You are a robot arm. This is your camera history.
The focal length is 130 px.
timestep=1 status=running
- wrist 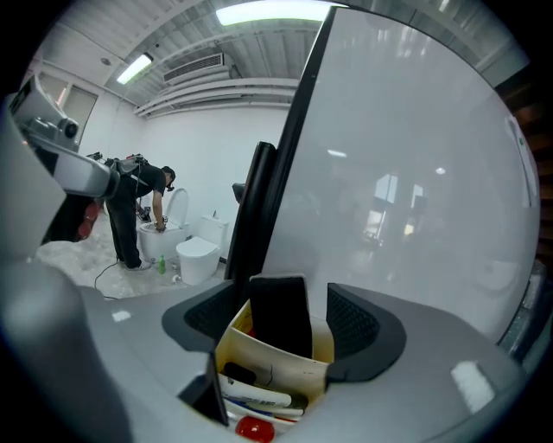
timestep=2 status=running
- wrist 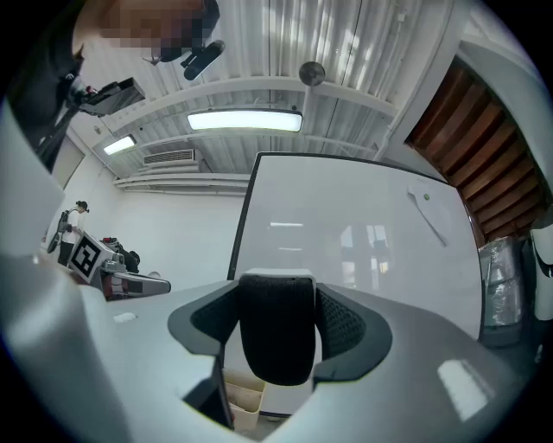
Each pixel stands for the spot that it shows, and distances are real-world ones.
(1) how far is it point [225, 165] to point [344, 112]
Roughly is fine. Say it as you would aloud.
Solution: Seven feet.
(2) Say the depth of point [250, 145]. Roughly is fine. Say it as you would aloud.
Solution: Six feet.
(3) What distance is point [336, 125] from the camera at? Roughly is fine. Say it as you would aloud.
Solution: Four feet.
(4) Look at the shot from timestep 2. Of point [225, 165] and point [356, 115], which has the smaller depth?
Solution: Point [356, 115].
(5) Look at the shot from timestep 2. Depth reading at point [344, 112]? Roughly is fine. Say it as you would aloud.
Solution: Four feet.
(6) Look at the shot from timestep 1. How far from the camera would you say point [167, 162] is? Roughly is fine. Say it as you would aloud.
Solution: Seven feet.
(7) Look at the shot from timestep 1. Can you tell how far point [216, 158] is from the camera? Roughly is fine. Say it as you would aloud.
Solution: Six feet.
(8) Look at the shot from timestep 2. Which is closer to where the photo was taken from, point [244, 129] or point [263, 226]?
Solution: Point [263, 226].
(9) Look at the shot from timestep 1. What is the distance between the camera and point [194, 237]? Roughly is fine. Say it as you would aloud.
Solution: Five feet.
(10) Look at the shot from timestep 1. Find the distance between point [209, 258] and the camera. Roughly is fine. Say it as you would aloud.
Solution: Five feet.
